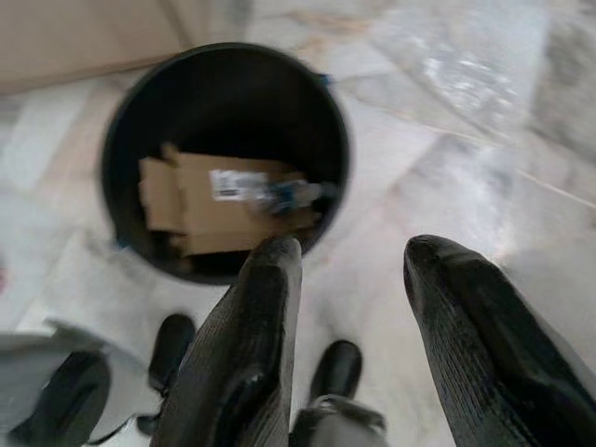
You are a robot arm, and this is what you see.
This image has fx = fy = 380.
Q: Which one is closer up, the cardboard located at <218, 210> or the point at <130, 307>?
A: The cardboard located at <218, 210>.
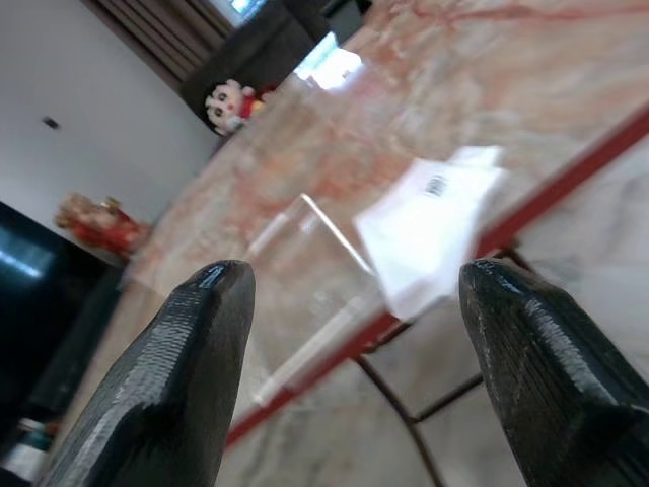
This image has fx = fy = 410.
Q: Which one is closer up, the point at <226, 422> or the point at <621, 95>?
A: The point at <226, 422>.
